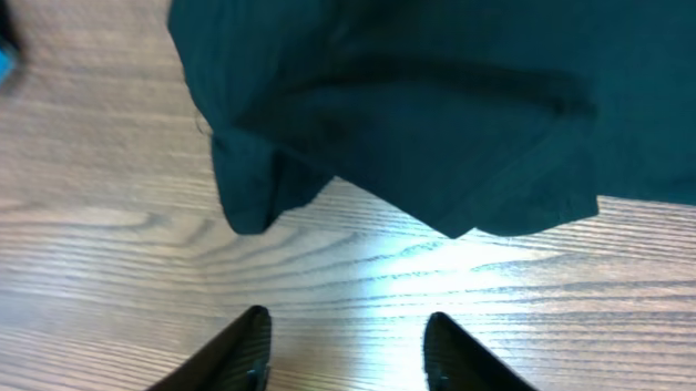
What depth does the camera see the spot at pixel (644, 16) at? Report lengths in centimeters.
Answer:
Looks like 15.4 cm.
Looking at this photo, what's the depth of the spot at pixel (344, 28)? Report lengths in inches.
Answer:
Maybe 6.9 in.
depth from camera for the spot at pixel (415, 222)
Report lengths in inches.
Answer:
That's 8.2 in.
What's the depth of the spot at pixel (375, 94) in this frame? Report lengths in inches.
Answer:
7.2 in, roughly.
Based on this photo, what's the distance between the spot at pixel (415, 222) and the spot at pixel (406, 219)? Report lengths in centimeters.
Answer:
0.5 cm or so.
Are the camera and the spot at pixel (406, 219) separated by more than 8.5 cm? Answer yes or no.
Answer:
Yes
